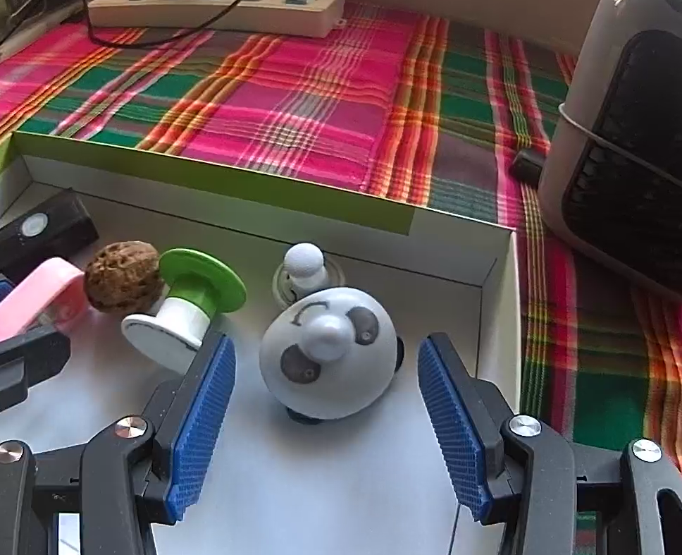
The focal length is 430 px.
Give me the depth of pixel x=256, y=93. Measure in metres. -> 0.248 m.
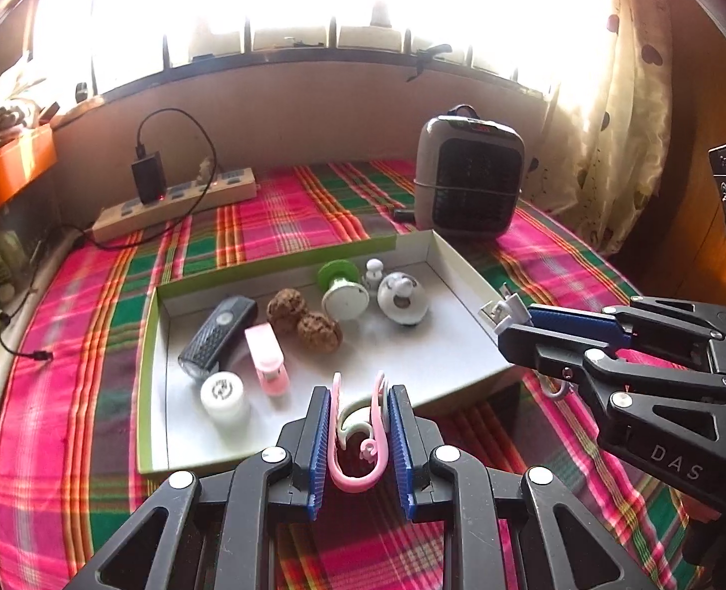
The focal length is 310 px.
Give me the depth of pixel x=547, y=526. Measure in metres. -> 0.043 m.
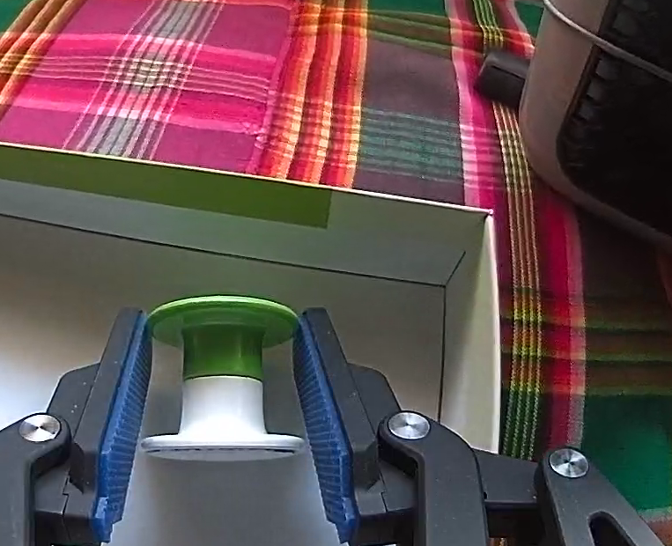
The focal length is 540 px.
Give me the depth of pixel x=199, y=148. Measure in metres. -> 0.165 m.
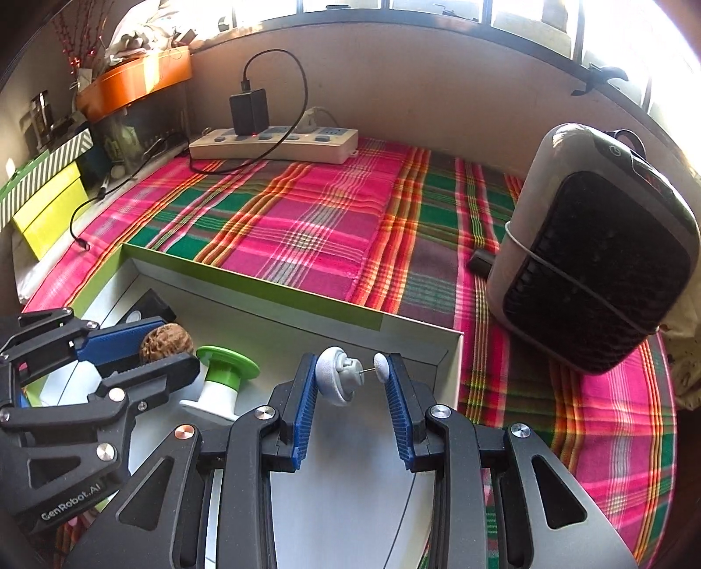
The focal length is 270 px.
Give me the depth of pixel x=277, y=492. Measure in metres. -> 0.094 m.
